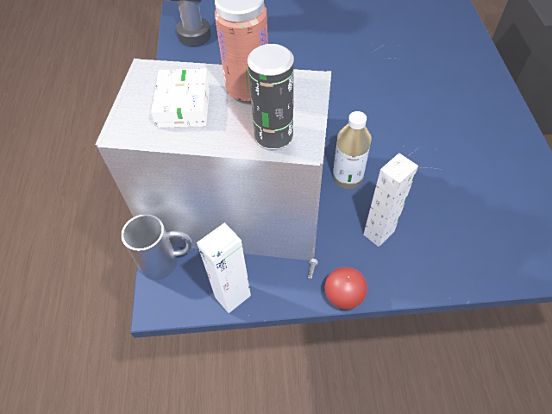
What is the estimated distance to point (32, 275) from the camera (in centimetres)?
152.0

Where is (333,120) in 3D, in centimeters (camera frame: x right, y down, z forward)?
(12.7, -19.1, 102.7)

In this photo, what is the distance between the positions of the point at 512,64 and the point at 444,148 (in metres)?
0.82

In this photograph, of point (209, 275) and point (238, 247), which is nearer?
point (238, 247)

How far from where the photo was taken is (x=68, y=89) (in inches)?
79.19

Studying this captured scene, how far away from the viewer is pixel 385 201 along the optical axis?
0.74 meters

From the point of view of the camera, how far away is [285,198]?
2.247ft

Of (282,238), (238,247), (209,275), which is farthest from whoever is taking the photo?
(282,238)

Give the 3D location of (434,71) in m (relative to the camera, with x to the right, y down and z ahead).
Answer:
(0.377, -0.323, 1.108)

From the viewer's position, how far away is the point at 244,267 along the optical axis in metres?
0.71

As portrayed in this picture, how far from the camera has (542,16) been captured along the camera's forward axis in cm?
139.7

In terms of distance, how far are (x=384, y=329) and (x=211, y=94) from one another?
975mm

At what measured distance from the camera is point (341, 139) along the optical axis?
0.83 m

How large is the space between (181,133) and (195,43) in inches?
23.96

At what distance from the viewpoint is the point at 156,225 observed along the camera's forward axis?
0.79 meters

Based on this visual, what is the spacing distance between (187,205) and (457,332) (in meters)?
1.01

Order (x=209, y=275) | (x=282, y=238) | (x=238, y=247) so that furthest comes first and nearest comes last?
(x=282, y=238) > (x=209, y=275) > (x=238, y=247)

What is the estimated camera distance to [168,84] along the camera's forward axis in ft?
2.17

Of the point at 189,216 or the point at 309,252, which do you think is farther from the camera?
the point at 309,252

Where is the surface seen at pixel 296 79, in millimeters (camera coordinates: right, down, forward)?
(31, -192, 704)

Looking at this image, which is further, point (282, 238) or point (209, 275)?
point (282, 238)

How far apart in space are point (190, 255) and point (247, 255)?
106mm

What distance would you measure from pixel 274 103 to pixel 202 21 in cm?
73.8
